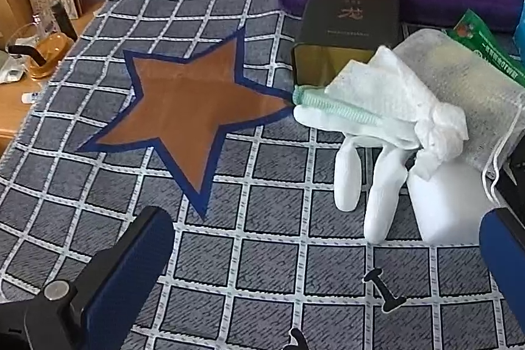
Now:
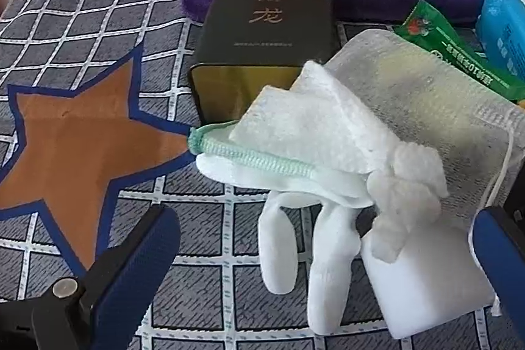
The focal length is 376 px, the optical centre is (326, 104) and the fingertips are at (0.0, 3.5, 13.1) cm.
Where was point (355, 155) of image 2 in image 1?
[408, 109]
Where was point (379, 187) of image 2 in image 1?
[422, 130]
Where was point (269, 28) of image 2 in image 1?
[352, 22]
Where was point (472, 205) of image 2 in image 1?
[486, 153]
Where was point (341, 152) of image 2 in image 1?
[399, 107]
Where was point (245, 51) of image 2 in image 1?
[334, 37]
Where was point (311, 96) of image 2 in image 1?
[382, 69]
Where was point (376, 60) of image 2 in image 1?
[427, 50]
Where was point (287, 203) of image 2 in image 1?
[358, 143]
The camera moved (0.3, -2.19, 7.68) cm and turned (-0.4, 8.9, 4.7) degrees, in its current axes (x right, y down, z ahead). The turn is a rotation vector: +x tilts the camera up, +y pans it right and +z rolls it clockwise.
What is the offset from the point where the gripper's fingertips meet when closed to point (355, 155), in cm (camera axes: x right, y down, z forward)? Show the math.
In image 1: (408, 109)
Lens distortion: small
Without the rotation = (408, 109) rotated by (0.4, -8.9, -4.7) degrees = (348, 102)
Parallax in y = 102 − 155 = -53 px
Pixels from centre = 102 − 104 = -2 px
Depth = (focal length × move down − pixels from centre × move ahead) ÷ parallax = (376 × (-2.19) − (-2) × 7.68) ÷ (-53) = (-823.44 − (-15.36)) ÷ (-53) = -808.08 ÷ (-53) = 15.2 cm
Right of the camera = (x − centre x) × depth ÷ focal length = (355 − 326) × 15.2 ÷ 376 = 1.2 cm
Down from the camera = (y − centre y) × depth ÷ focal length = (155 − 104) × 15.2 ÷ 376 = 2.1 cm
From the fingertips = (right, down, depth) − fingertips = (1.2, 2.1, 15.2) − (0.0, 3.5, 13.1) = (1.2, -1.4, 2.1) cm
Between the fingers? no
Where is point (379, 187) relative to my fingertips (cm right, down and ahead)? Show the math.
In image 1: (422, 130)
Lens distortion: small
Without the rotation = (422, 130) rotated by (0.4, -8.9, -4.7) degrees = (363, 121)
Parallax in y = 121 − 187 = -66 px
Pixels from centre = 121 − 104 = 17 px
Depth = (focal length × move down − pixels from centre × move ahead) ÷ parallax = (376 × (-2.19) − 17 × 7.68) ÷ (-66) = (-823.44 − 130.56) ÷ (-66) = -954 ÷ (-66) = 14.5 cm
Right of the camera = (x − centre x) × depth ÷ focal length = (379 − 326) × 14.5 ÷ 376 = 2.0 cm
Down from the camera = (y − centre y) × depth ÷ focal length = (187 − 104) × 14.5 ÷ 376 = 3.2 cm
From the fingertips = (right, down, depth) − fingertips = (2.0, 3.2, 14.5) − (0.0, 3.5, 13.1) = (2.0, -0.3, 1.4) cm
Between the fingers? maybe
